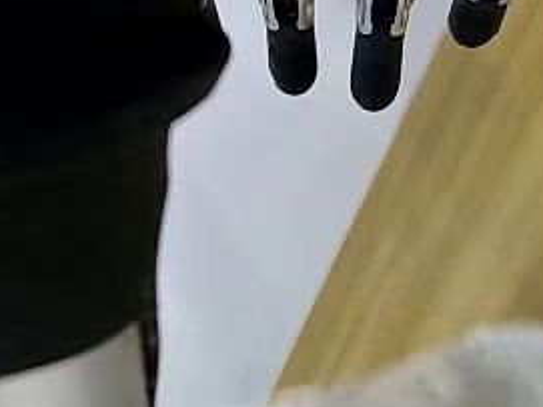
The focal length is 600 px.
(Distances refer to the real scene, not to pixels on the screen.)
The vector from point (445,373) to point (185,131) has a length of 165mm.
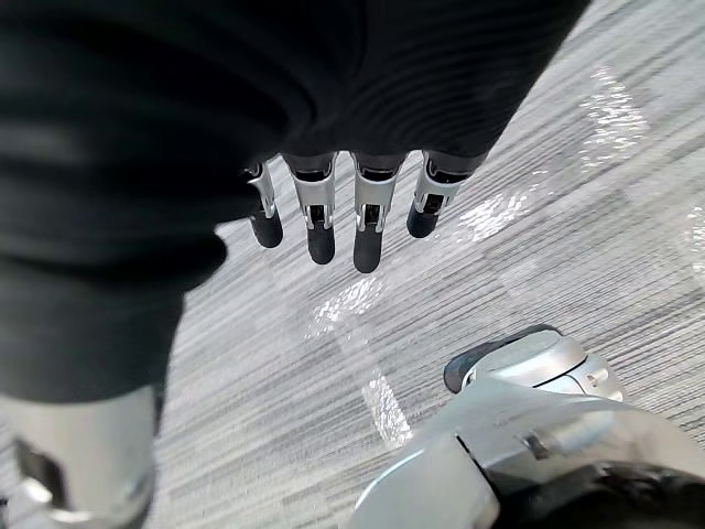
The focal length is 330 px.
The vector from point (639,272) to point (153,341) has a length of 583mm.
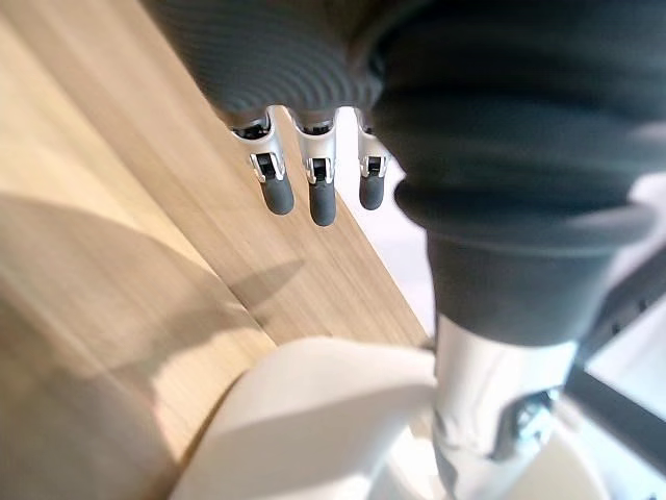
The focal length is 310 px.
The vector from point (157,311) to point (10,318) has a length of 32mm.
